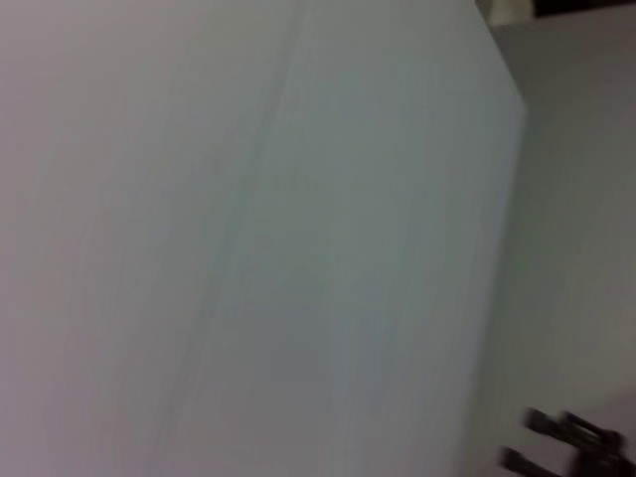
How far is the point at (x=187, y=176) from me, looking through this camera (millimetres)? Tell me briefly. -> Relative to the camera, the point at (x=187, y=176) sits at a depth of 475 mm.
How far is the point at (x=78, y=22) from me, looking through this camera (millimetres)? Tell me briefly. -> Relative to the camera, the point at (x=78, y=22) sits at a depth of 384 mm.
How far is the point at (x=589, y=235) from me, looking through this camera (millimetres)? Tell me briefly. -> Relative to the camera, the point at (x=589, y=235) sits at a depth of 1167 mm.
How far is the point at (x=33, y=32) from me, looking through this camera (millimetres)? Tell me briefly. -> Relative to the camera, the point at (x=33, y=32) sits at a depth of 359 mm.
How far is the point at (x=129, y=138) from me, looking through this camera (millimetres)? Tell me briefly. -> Relative to the camera, the point at (x=129, y=138) sits at a depth of 424 mm.
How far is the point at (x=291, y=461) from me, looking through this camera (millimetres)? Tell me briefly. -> Relative to the camera, the point at (x=291, y=461) sits at a depth of 638 mm.
